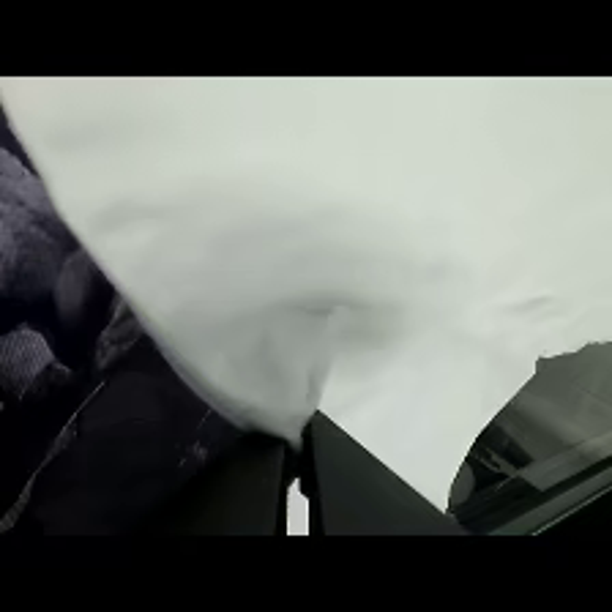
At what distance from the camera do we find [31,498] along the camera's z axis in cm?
19.7
